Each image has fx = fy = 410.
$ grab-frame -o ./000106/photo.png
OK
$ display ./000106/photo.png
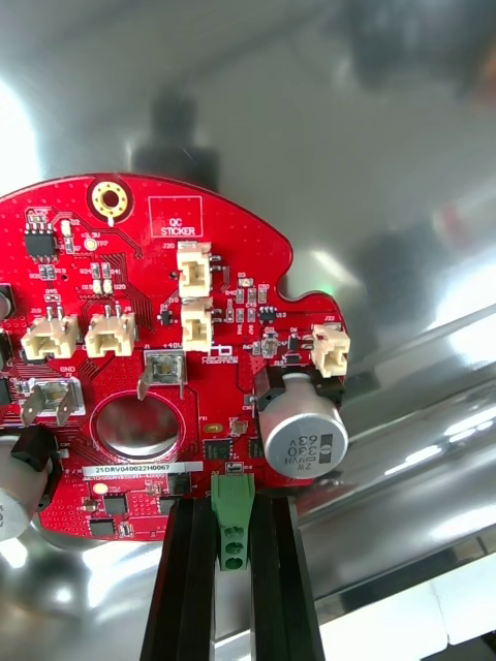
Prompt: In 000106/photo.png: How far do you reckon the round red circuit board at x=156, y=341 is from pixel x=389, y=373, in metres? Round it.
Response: 0.07 metres

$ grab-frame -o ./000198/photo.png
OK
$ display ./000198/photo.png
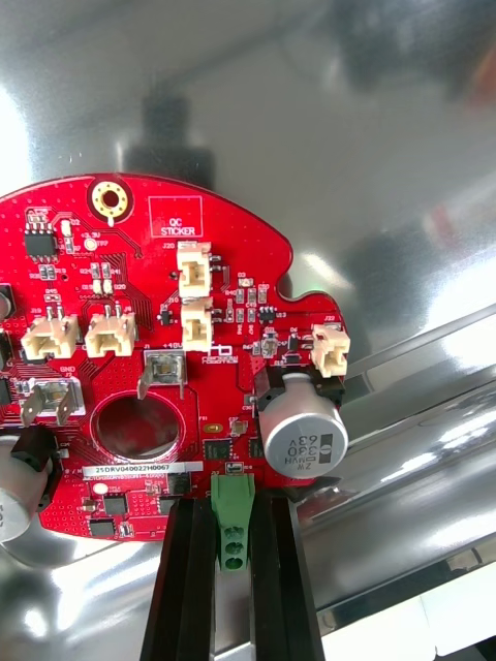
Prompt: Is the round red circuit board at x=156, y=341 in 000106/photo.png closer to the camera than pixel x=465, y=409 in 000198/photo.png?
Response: yes

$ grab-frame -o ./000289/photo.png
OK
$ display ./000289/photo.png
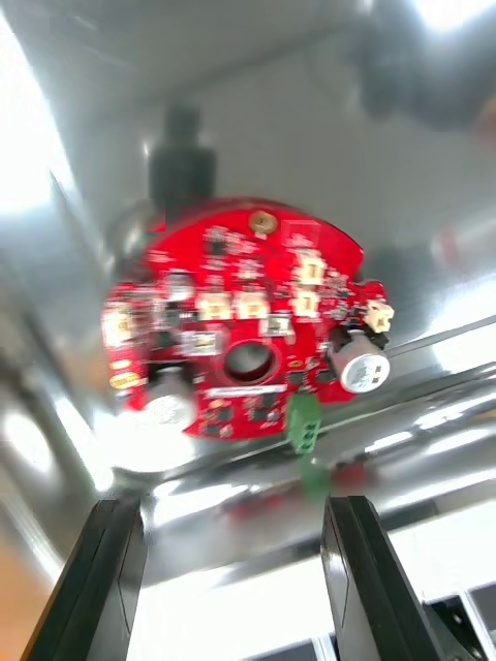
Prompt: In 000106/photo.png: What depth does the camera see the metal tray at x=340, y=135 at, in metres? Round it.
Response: 0.10 metres

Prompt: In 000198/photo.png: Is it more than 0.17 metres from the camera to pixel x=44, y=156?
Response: no

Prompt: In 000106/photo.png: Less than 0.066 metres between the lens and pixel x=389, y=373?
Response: no

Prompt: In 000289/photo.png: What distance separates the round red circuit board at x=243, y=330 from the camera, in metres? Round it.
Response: 0.13 metres

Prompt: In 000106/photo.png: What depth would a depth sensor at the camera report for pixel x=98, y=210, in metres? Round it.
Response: 0.08 metres

